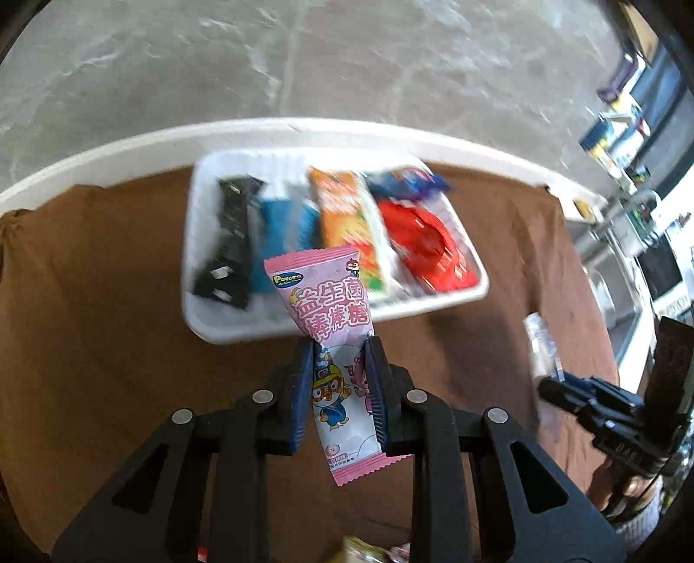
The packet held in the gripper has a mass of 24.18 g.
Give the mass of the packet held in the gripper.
24.18 g
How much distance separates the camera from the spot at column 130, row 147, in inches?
8.1
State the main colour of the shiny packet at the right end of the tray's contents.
Red
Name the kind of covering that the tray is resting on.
A brown cloth
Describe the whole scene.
A black two-fingered gripper holds a pink and white candy packet with a cartoon character on it. Behind it, a white tray of assorted colourful packets sits on a brown cloth. Another black gripper and part of a cluttered room can be seen at the right.
